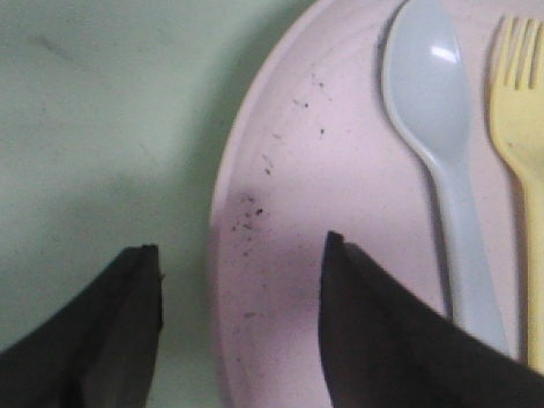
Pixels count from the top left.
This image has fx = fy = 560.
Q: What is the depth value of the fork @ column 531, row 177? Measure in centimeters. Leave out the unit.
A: 20.4
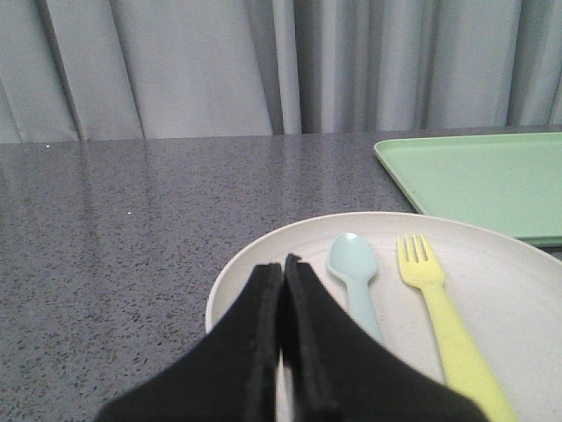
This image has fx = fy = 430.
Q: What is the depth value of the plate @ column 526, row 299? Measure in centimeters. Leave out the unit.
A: 25.4
